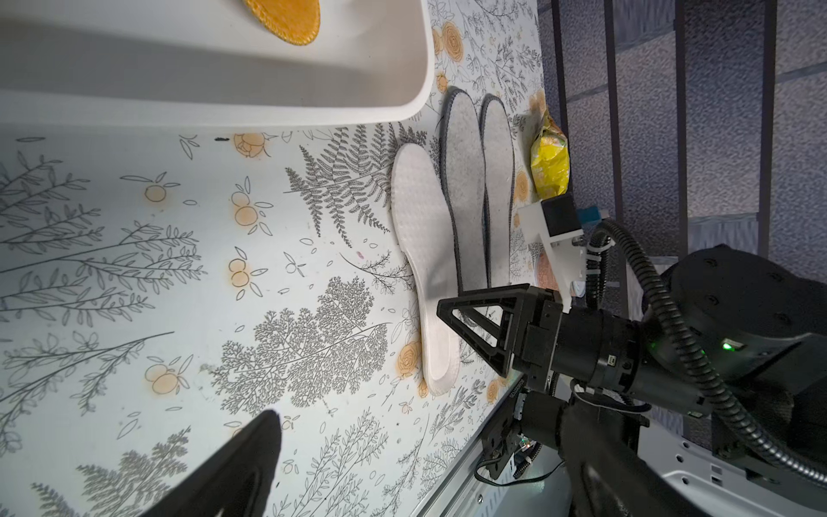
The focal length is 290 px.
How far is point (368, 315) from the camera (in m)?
0.249
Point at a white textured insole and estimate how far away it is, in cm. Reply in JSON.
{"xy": [420, 214], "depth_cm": 28.7}
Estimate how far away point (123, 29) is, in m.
0.140
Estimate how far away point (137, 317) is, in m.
0.146
